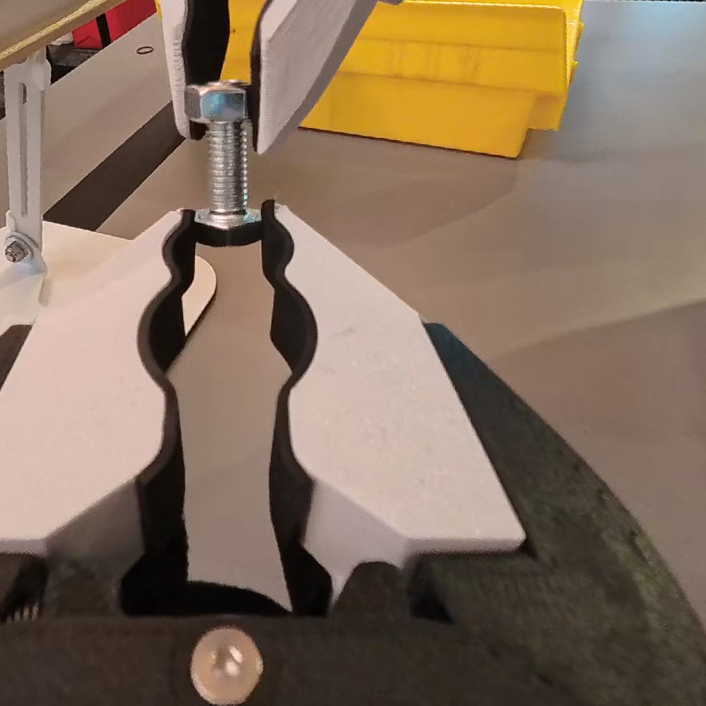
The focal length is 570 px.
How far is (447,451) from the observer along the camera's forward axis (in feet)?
0.26

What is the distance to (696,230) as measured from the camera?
364 mm

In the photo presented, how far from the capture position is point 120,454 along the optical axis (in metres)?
0.07

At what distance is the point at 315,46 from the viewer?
0.11m

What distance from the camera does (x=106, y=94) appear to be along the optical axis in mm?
471

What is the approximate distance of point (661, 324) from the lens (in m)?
0.31

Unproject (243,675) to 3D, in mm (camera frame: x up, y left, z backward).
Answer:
(-28, 11, -55)

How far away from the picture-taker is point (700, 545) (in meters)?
0.24

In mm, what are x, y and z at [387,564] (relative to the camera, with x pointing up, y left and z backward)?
(-21, -2, -66)

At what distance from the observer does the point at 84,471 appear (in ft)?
0.22

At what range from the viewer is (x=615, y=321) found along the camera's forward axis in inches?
12.33
